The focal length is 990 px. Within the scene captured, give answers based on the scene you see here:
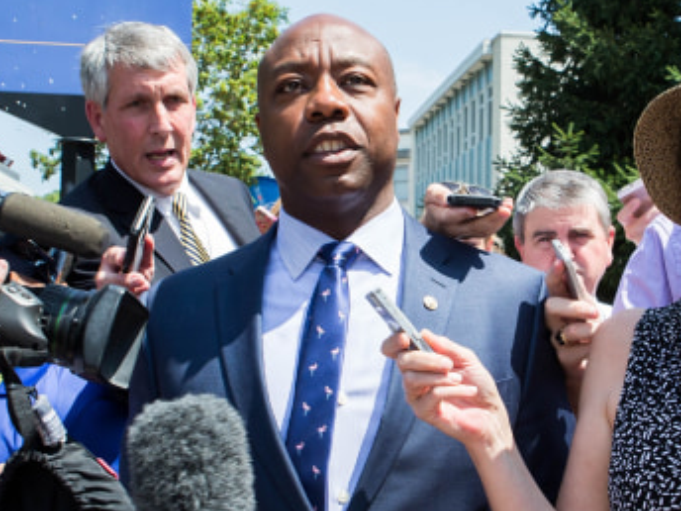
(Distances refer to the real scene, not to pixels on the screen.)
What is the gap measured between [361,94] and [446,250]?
41 centimetres

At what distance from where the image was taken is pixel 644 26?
52.7 ft

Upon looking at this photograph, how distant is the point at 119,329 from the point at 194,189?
2.22m

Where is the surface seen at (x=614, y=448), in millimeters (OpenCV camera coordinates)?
(551, 388, 1941)

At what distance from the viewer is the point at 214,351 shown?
214 centimetres

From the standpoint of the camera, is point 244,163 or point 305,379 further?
point 244,163

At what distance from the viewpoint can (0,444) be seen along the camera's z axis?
8.48 ft

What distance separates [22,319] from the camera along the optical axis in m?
1.88

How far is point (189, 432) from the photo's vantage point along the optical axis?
4.81 feet

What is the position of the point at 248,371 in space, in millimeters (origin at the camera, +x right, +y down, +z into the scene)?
(-193, 245, 2084)

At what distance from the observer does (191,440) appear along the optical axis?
1.46m

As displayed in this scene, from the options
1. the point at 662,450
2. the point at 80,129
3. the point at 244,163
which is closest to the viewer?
the point at 662,450

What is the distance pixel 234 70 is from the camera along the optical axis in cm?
1544

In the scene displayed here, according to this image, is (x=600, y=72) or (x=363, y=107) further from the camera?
(x=600, y=72)

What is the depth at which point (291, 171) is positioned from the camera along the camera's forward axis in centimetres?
227

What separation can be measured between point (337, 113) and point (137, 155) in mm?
1567

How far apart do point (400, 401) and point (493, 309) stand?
315 mm

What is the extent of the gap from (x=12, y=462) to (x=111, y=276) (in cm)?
97

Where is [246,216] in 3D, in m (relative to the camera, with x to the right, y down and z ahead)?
(-0.39, -0.16, 4.18)

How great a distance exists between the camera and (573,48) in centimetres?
1629

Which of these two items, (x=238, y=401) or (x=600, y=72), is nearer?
(x=238, y=401)

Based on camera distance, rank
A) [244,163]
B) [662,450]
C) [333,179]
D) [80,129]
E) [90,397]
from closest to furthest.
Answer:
1. [662,450]
2. [333,179]
3. [90,397]
4. [80,129]
5. [244,163]

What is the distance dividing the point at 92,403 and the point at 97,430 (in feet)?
0.28
